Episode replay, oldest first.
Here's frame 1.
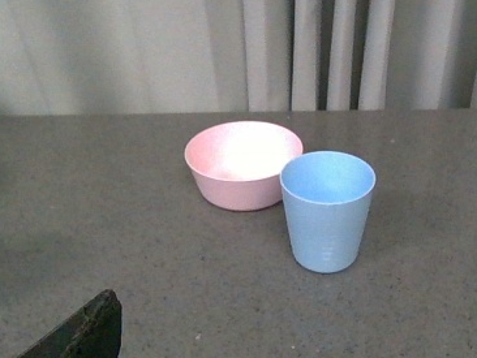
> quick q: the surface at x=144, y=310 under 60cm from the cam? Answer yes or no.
Yes.
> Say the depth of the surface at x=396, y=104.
70.3cm.
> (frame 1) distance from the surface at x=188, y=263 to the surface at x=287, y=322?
10.9cm.
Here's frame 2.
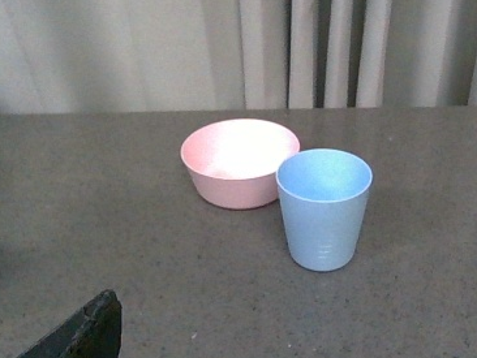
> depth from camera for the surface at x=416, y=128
64.1cm.
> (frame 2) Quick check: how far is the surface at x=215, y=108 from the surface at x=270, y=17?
14.9cm.
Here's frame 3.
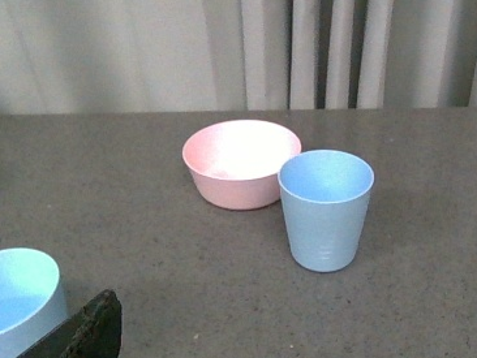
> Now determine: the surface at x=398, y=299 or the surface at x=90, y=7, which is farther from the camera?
The surface at x=90, y=7.
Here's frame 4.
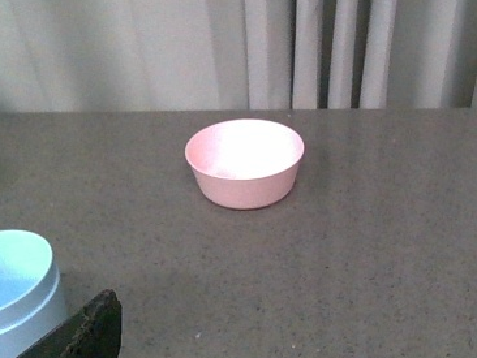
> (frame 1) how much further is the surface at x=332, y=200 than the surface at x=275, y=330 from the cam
6.7cm.
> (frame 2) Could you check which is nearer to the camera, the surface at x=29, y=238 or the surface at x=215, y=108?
The surface at x=29, y=238.
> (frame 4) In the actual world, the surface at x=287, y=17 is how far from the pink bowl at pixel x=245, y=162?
19.7cm.
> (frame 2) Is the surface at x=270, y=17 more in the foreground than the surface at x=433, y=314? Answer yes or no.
No.
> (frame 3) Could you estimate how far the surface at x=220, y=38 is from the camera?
65.6cm.
